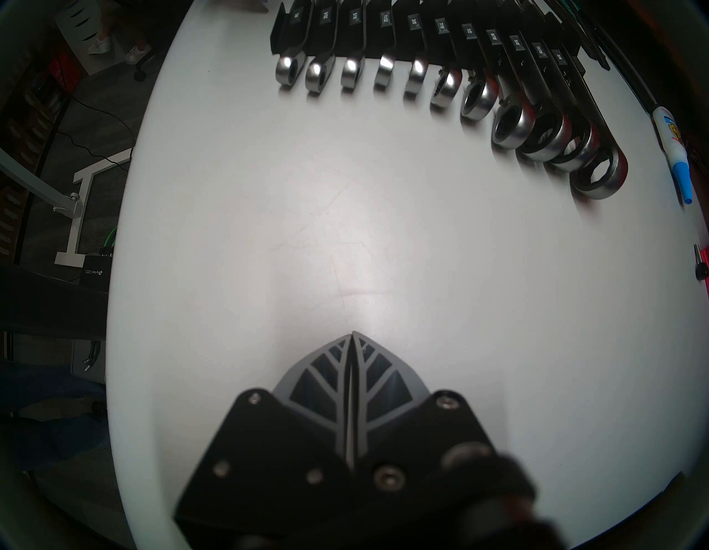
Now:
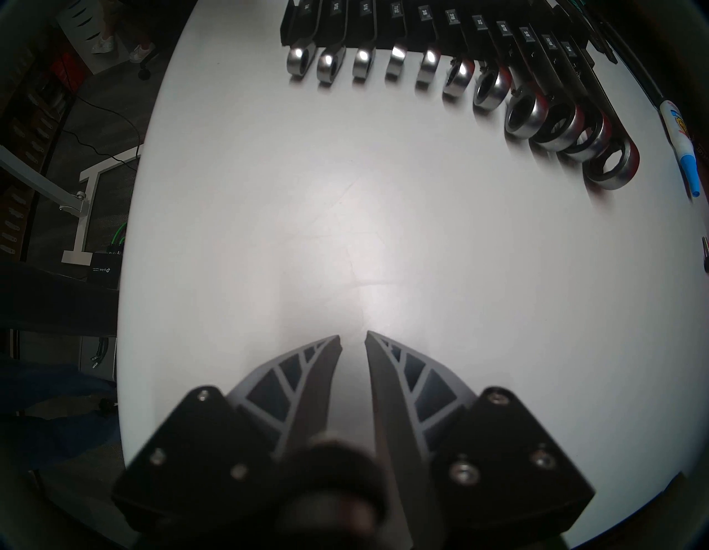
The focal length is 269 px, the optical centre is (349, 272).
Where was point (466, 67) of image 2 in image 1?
[453, 77]
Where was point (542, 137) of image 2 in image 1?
[528, 147]
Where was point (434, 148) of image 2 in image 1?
[420, 158]
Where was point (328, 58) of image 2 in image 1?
[316, 67]
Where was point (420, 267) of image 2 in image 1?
[404, 277]
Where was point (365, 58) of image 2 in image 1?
[353, 68]
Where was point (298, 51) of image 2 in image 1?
[287, 60]
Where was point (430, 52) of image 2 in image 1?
[418, 62]
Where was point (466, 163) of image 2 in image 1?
[452, 173]
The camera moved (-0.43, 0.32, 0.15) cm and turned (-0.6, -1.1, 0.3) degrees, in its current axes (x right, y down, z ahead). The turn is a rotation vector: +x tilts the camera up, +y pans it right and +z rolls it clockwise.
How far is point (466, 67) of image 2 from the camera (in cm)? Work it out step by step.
In image 1: (453, 77)
Lens distortion: too large to triangulate
Depth by eye ≈ 13.2 cm
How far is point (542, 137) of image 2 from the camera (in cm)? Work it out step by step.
In image 1: (528, 147)
Lens distortion: too large to triangulate
Depth by eye ≈ 13.4 cm
